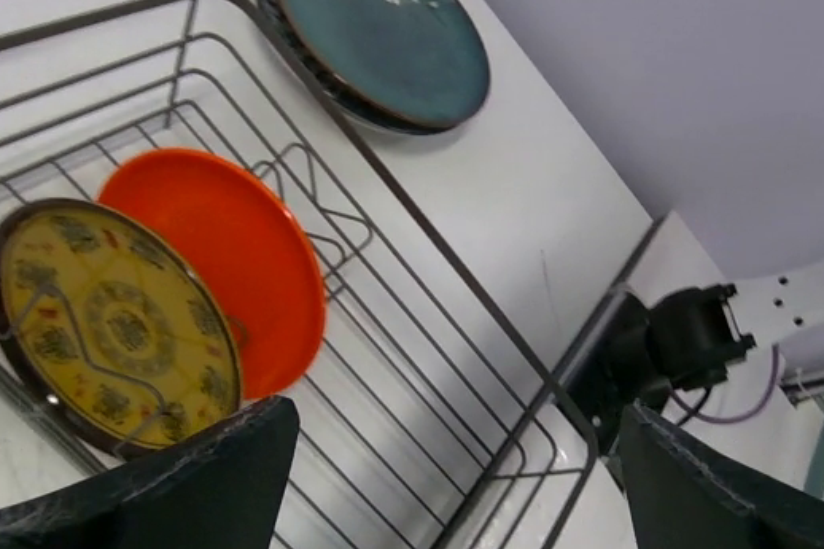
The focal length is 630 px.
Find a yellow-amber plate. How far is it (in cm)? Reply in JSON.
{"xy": [107, 323], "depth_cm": 32.2}
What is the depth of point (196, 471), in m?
0.100
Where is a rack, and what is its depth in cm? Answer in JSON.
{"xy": [447, 436], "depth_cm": 50.5}
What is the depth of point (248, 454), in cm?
12.2
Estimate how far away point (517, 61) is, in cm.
74.5
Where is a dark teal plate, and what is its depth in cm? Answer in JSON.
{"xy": [384, 37], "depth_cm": 56.8}
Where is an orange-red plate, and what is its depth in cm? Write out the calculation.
Pixel: (226, 263)
Opposite edges: (151, 150), (310, 364)
Span in pixels = sqrt((310 - 151)^2 + (364 - 150)^2) = 267 px
Actual span: about 14.1 cm
Distance from the camera = focal length * actual span / span in pixels = 630 * 14.1 / 267 = 33.3 cm
